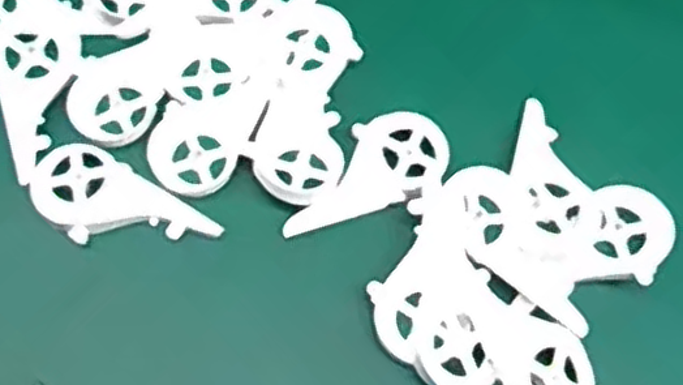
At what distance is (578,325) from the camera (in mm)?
395

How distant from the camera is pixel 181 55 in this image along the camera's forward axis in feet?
1.474

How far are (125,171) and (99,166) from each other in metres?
0.013

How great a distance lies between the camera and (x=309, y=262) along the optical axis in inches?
16.29

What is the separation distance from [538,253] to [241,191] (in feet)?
0.491

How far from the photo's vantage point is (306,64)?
18.04 inches

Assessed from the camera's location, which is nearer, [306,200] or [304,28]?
[306,200]

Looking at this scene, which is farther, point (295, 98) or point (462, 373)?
point (295, 98)

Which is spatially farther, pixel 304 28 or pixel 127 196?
pixel 304 28

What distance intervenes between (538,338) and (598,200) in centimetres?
8.7

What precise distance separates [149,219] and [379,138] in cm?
12.4

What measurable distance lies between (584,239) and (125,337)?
23.2 centimetres

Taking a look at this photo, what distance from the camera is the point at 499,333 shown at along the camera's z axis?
1.277 ft

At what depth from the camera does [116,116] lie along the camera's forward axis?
1.431ft

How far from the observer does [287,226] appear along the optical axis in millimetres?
416

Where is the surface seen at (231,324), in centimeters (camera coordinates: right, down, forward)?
(-5.4, 6.4, 40.8)

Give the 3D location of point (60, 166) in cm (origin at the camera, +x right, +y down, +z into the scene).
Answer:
(-14.1, -1.3, 41.2)

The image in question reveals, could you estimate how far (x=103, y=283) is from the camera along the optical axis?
1.325 ft

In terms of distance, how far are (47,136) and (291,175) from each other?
127mm

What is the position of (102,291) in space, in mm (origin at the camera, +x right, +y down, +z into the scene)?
(-117, 48, 403)

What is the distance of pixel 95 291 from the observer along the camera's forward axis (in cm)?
40.3
